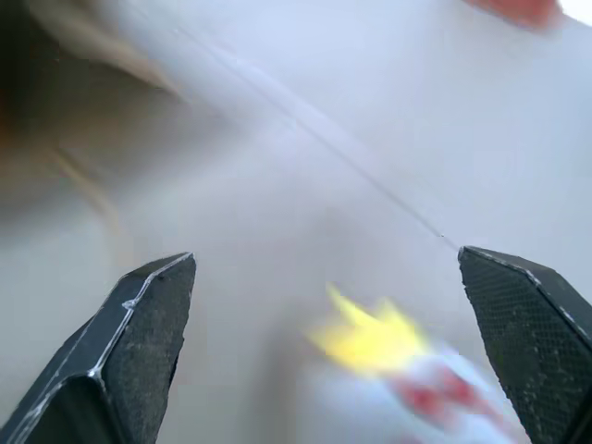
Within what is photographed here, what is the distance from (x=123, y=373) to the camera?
0.062 meters

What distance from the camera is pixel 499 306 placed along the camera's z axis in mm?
83

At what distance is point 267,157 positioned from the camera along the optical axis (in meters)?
0.196

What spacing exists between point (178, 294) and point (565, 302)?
8.1 cm

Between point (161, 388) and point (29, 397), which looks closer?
point (29, 397)

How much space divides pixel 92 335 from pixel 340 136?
0.589 feet

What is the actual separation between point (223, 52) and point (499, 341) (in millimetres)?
234

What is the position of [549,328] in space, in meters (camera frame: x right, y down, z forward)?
(0.047, 0.020, 0.066)

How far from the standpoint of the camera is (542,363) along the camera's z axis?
68mm

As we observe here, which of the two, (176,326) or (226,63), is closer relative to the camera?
(176,326)

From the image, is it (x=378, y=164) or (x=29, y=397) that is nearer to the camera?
(x=29, y=397)

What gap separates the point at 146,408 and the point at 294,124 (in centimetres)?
17.6

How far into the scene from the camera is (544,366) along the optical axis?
68mm

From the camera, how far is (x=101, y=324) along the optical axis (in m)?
0.063

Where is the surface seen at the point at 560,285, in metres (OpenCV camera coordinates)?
(0.051, 0.012, 0.069)

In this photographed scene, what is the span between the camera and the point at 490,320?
0.087m

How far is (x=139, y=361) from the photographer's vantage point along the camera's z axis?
0.066 meters
